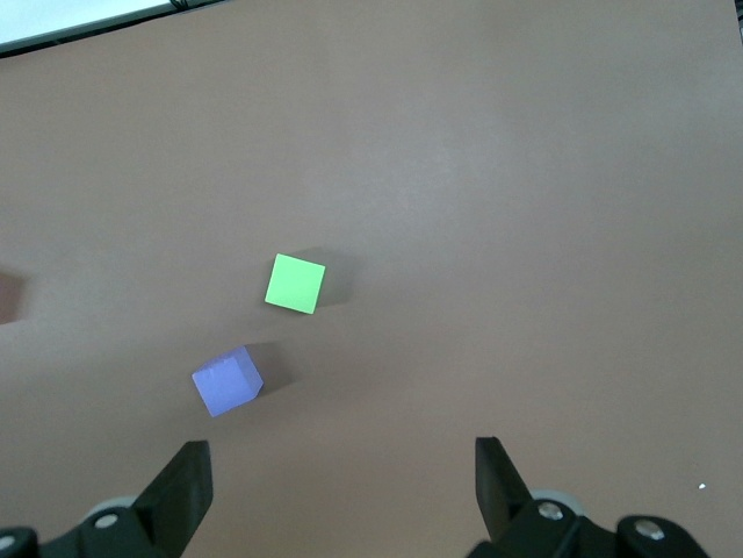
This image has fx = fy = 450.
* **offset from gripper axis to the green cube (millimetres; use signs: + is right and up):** (-81, 14)
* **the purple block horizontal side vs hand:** left
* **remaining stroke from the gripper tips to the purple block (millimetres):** 373
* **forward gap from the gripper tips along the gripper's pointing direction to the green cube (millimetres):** 386
